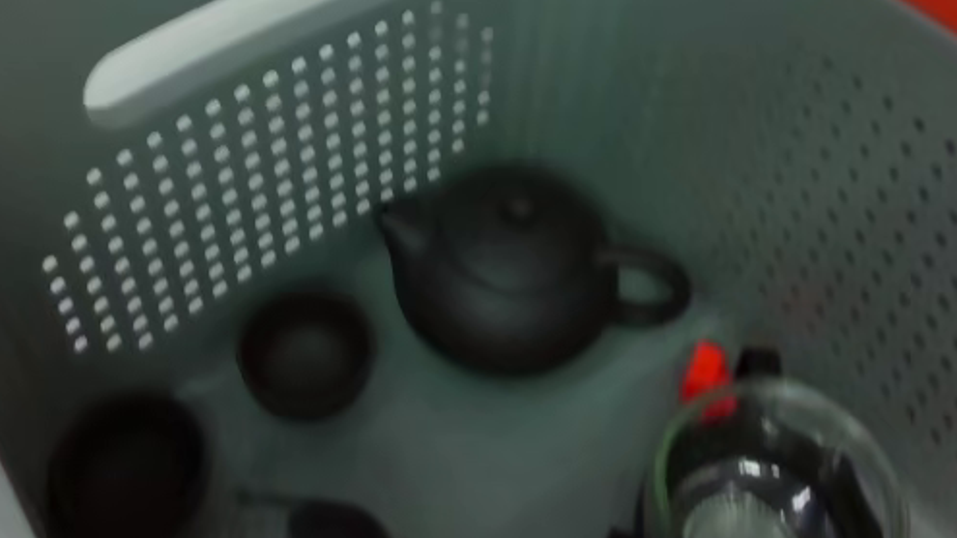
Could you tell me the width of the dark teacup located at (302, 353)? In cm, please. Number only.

4.4

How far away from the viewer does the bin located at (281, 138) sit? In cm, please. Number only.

36.7

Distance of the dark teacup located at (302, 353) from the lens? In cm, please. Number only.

40.5

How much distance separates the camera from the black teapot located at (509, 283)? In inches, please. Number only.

15.0

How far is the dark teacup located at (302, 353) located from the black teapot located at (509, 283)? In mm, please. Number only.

79

